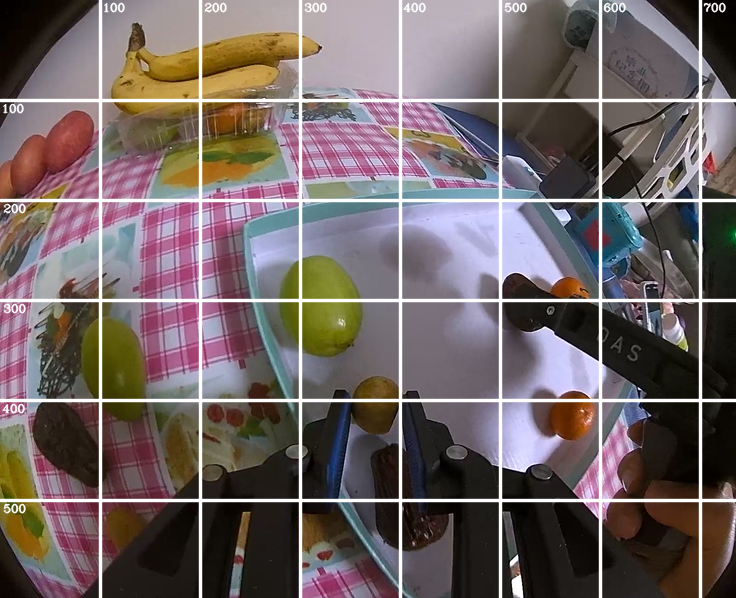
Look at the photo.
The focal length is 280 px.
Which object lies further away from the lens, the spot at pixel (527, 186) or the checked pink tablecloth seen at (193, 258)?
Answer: the spot at pixel (527, 186)
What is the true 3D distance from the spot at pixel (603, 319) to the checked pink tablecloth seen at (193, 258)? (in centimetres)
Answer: about 21.9 cm
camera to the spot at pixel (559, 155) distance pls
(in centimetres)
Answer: about 40.8 cm
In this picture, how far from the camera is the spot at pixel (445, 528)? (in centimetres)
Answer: about 10.4 cm
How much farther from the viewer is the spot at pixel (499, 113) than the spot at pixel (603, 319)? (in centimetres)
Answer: about 33.1 cm
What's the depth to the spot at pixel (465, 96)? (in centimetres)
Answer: about 37.3 cm
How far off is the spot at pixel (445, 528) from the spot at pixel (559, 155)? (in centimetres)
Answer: about 63.8 cm
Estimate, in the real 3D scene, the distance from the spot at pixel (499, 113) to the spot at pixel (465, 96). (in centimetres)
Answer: about 10.4 cm
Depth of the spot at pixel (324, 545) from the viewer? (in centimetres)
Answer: about 10.9 cm
